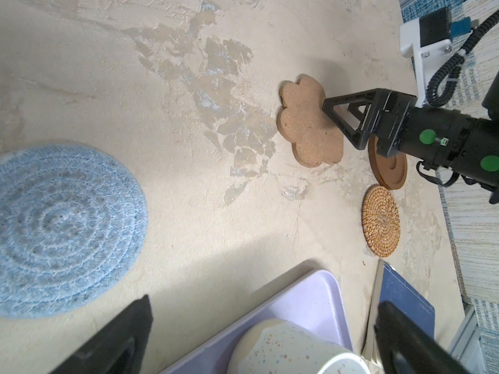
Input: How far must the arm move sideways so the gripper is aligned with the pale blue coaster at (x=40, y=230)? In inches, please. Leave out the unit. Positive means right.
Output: -5.6
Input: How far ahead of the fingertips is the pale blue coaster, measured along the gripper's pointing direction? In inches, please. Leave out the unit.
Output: 2.5
